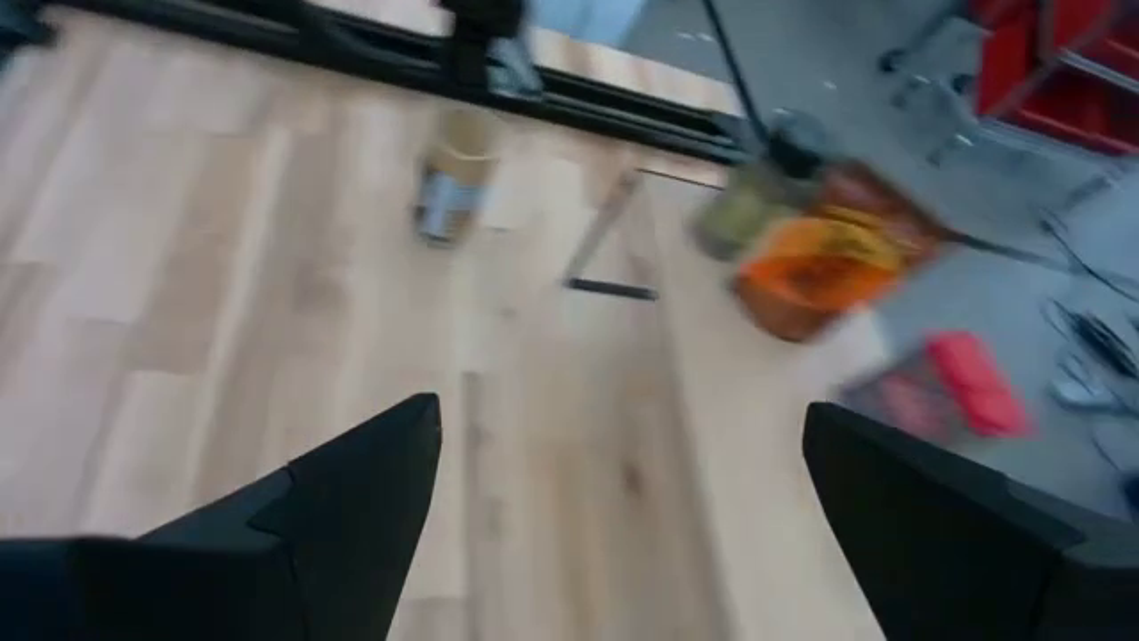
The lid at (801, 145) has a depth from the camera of 34.4 cm.
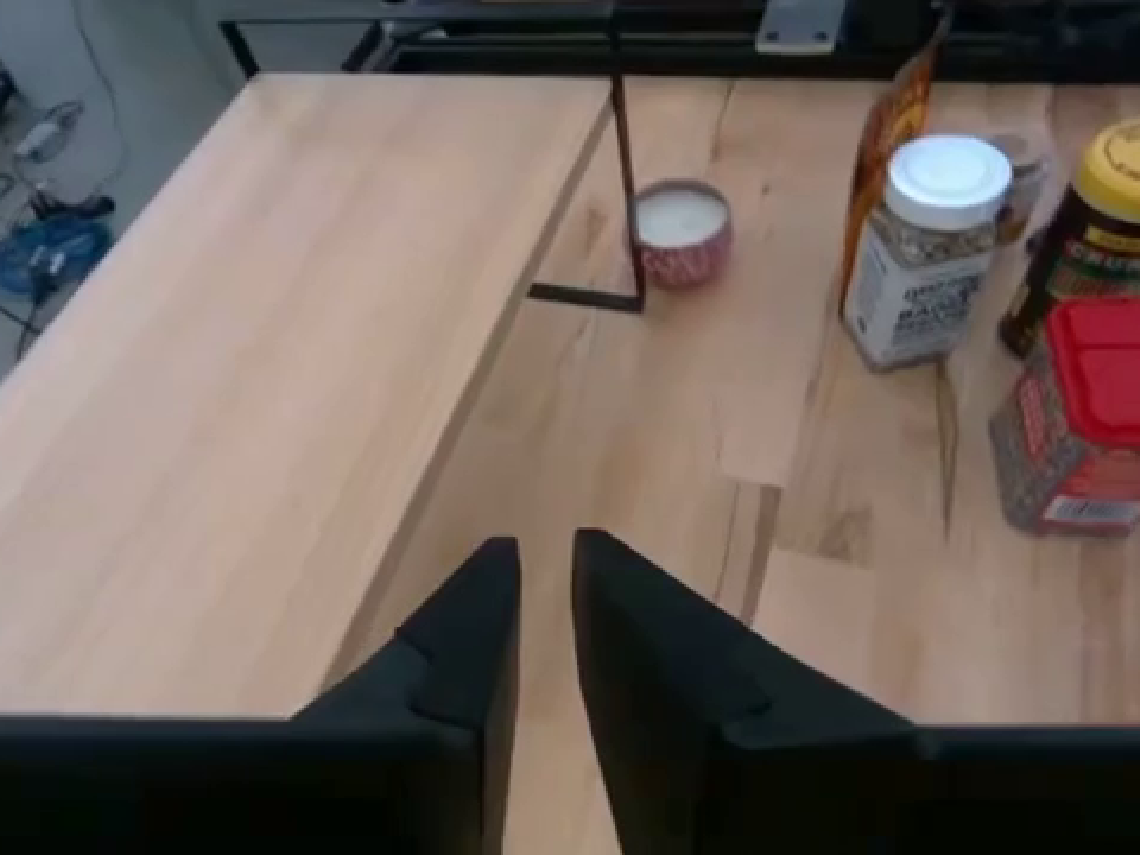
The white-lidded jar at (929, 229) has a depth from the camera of 31.2 cm.
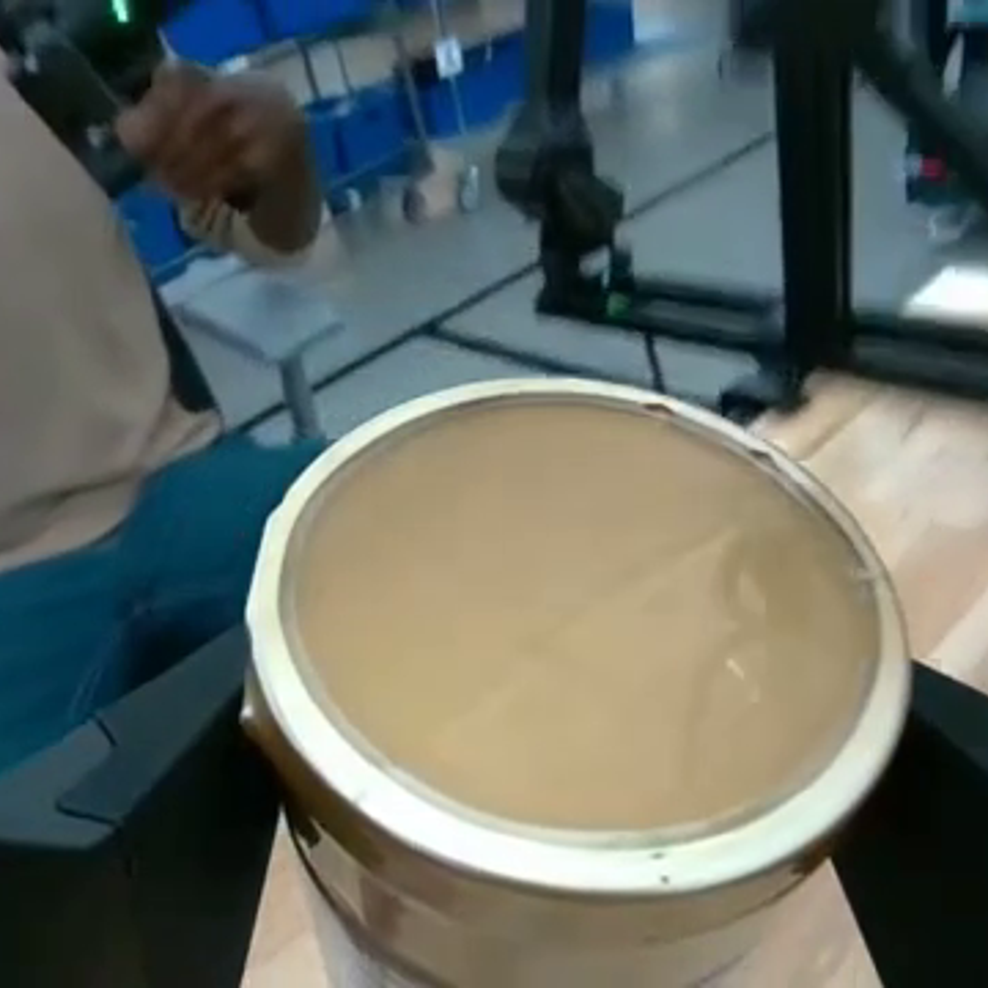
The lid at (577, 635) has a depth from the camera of 8.5 cm.
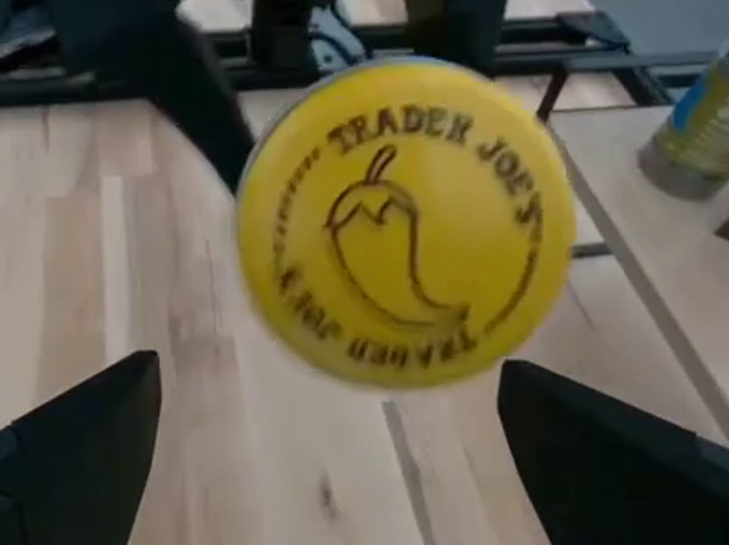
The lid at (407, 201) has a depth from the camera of 8.1 cm.
